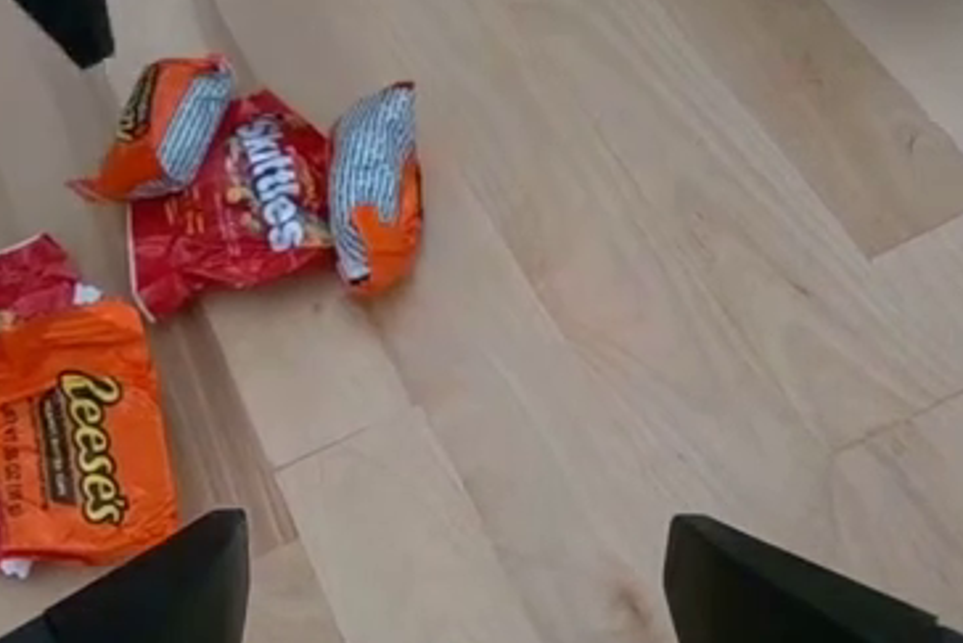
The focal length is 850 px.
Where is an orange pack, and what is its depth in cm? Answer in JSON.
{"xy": [64, 371], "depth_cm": 23.3}
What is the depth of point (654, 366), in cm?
24.5
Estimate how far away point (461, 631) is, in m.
0.223
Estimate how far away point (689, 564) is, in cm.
9.9
